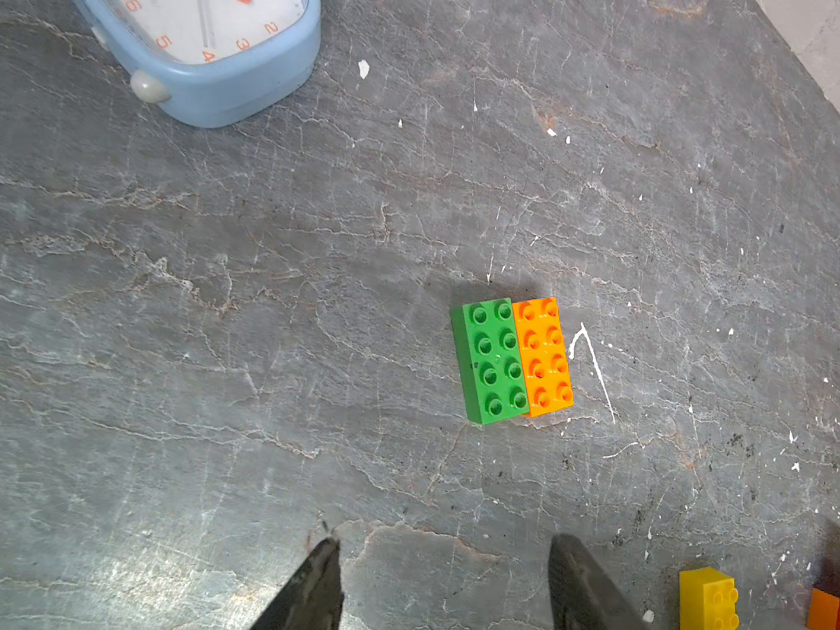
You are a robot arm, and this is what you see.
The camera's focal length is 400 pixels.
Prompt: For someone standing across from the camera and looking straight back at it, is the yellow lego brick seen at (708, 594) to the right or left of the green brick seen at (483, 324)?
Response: Left.

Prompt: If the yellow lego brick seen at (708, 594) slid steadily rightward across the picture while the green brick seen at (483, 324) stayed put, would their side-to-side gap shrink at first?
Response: No.

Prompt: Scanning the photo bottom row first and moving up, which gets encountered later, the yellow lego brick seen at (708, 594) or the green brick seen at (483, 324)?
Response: The green brick.

